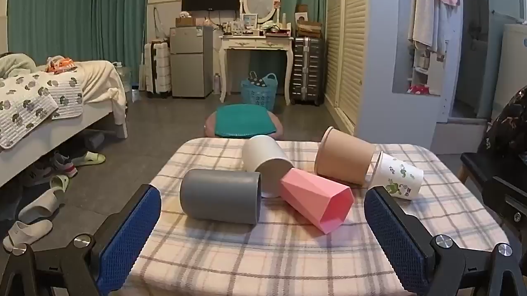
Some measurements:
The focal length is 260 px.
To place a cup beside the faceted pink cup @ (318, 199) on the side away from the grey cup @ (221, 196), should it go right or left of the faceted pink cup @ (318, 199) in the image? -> right
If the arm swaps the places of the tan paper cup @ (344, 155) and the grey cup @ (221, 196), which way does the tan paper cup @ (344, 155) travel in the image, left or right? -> left
